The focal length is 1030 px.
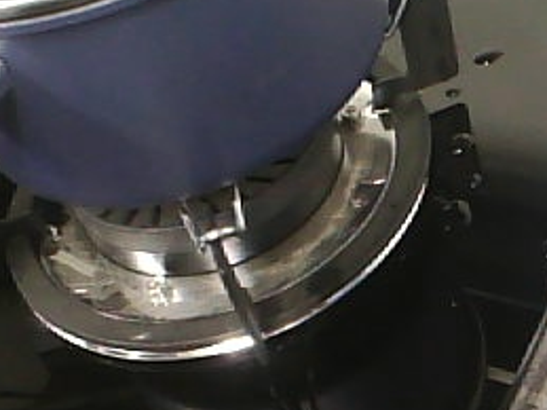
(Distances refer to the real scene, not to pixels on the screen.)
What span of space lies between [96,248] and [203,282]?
0.052m

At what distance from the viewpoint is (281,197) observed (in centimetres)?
37.8

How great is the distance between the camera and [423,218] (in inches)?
15.28

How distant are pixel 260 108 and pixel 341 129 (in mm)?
114

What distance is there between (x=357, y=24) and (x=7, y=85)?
109mm

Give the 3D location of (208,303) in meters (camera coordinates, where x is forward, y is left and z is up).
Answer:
(0.377, 0.024, -0.036)

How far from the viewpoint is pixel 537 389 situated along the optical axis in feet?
1.076

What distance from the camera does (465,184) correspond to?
39.5 cm

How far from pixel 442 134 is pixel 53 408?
0.601ft

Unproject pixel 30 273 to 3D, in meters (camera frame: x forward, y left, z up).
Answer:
(0.413, 0.096, -0.027)

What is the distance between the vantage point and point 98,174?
313mm

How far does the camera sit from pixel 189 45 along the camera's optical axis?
28.5 cm

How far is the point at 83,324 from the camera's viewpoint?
389 millimetres

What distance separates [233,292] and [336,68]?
0.090 metres

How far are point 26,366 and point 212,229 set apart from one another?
10.4 centimetres

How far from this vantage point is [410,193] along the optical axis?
1.267 feet

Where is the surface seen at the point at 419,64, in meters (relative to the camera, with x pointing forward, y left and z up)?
(0.411, -0.058, 0.056)

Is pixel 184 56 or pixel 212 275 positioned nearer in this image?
pixel 184 56

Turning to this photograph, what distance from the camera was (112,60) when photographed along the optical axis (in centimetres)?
28.4
